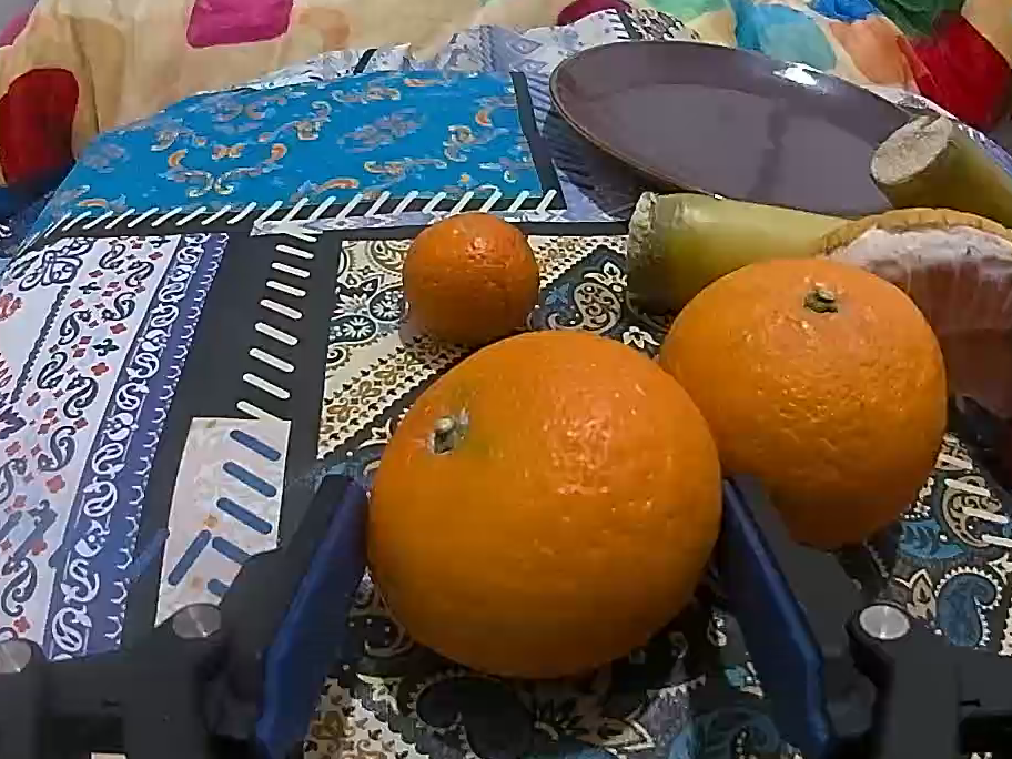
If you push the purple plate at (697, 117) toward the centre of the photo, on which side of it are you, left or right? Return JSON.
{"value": "right"}
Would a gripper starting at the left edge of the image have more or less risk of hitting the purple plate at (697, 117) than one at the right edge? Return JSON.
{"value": "less"}
